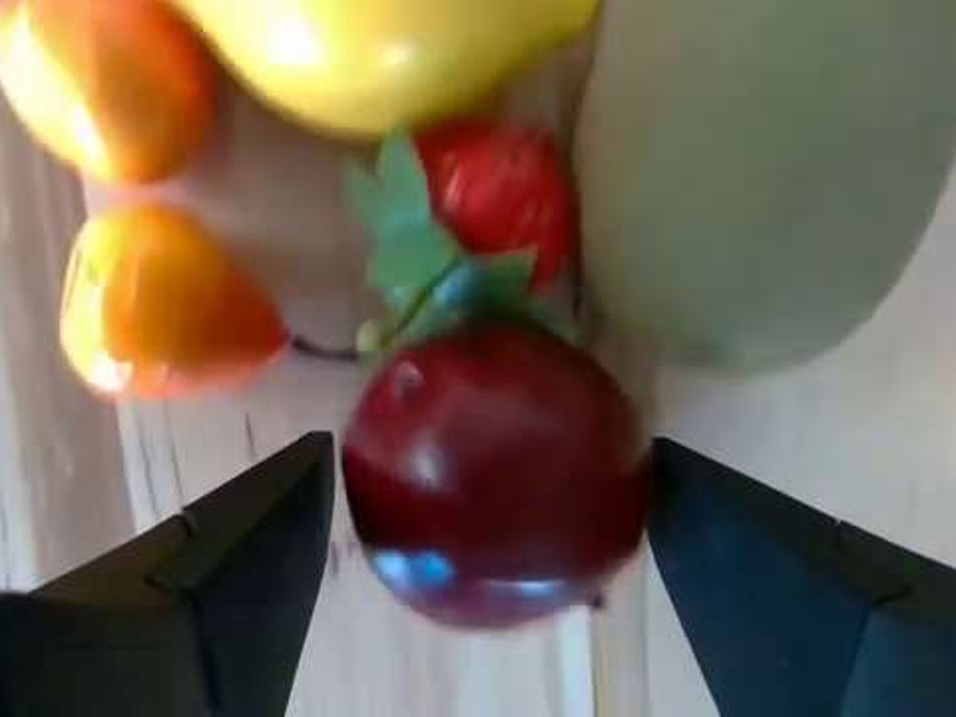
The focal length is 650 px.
Prompt: which way from the jaws is the yellow fruit near (387, 48) in the image, right or left?
Response: left

Prompt: Relative to the yellow fruit near (387, 48), where is the strawberry near (496, 190) along the camera's left/right, up/down and forward/back axes?
Response: 1.5 cm to the right, 1.6 cm down, 0.8 cm forward

Prompt: Which direction on screen, down or up, brings the strawberry near (496, 190) to the dark red round fruit near (496, 478)?
Response: down

